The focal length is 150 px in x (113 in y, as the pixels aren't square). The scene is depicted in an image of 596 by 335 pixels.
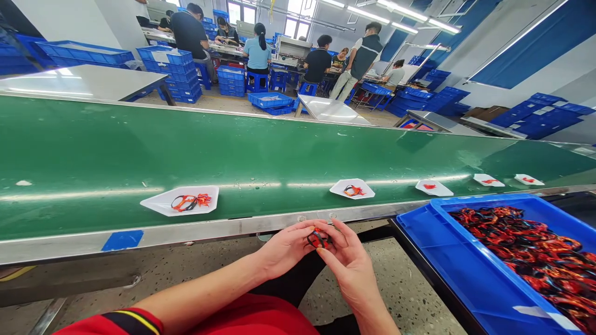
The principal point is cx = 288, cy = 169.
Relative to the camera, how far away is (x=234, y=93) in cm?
242.0

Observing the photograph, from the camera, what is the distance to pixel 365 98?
3.694 m

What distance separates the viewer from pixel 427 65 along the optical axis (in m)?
4.435

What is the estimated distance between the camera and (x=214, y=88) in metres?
2.603

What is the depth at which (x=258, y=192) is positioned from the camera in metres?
0.371

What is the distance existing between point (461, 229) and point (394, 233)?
0.525ft

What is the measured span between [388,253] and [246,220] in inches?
48.55

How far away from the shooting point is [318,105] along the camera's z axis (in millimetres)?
3146

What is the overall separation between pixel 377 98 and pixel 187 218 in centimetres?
494.2

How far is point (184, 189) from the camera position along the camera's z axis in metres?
0.323

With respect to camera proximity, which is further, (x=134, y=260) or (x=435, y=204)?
(x=134, y=260)

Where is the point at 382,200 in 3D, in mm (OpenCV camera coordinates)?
(287, 127, 443)

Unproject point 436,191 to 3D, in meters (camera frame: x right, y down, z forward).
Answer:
(0.509, 0.103, 0.502)

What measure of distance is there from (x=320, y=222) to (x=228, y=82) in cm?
300.6

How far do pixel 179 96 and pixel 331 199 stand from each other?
104.64 inches

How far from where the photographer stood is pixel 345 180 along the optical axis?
0.428m

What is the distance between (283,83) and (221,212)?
3.971 metres

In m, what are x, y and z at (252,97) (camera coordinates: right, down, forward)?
(-0.545, -1.419, 2.192)

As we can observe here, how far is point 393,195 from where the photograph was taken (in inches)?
17.99
